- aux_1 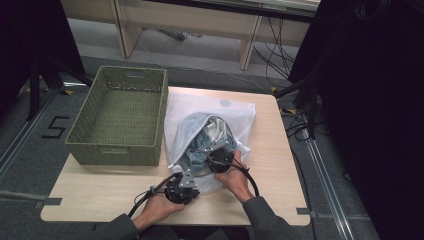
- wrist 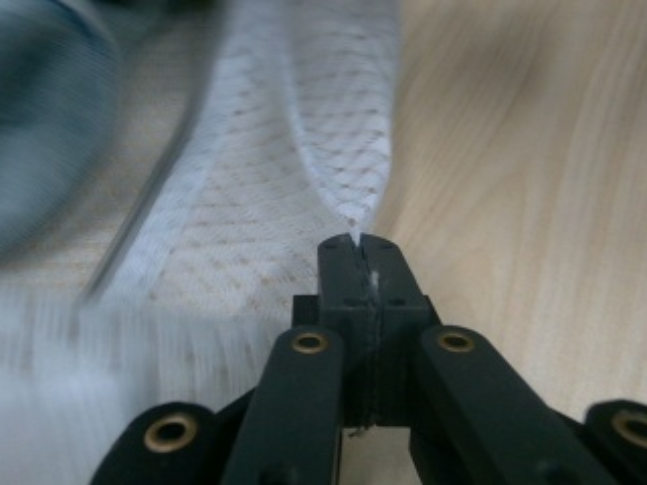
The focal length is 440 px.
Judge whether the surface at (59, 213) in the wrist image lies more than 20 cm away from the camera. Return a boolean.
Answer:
false
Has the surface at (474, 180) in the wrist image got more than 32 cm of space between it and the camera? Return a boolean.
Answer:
false
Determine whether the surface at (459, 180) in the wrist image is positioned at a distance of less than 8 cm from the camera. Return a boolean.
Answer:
false
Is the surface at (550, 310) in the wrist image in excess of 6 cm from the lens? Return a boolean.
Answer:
true
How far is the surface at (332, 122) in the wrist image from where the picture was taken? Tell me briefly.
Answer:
Around 12.2 cm.
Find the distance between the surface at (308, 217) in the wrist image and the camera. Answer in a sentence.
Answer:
It's roughly 10.4 cm from the lens.
